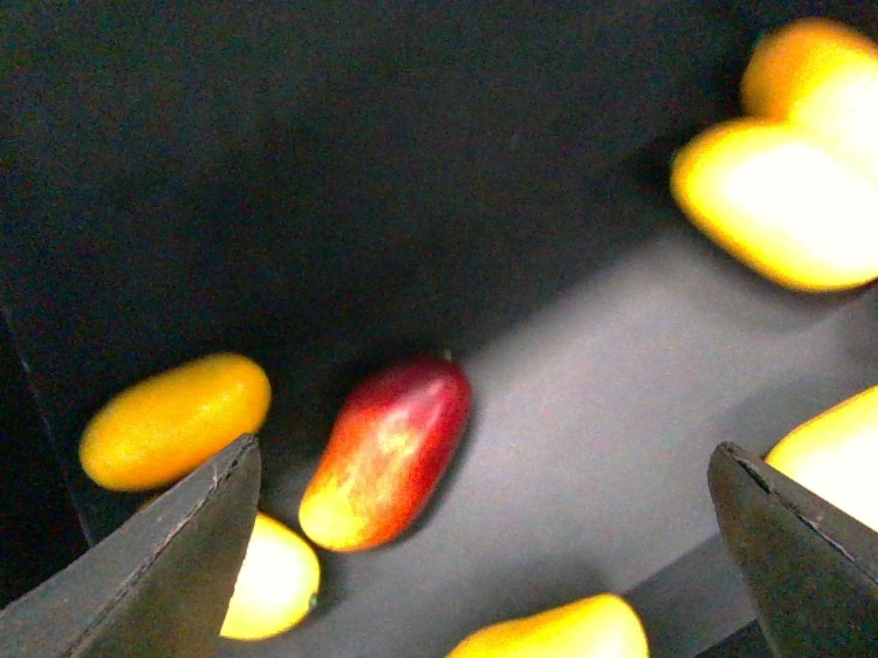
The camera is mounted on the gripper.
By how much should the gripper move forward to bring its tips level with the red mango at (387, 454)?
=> It's 0.131 m.
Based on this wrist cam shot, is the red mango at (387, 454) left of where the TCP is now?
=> Yes.
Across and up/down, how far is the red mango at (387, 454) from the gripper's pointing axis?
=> You'd move 0.034 m left and 0.118 m down.
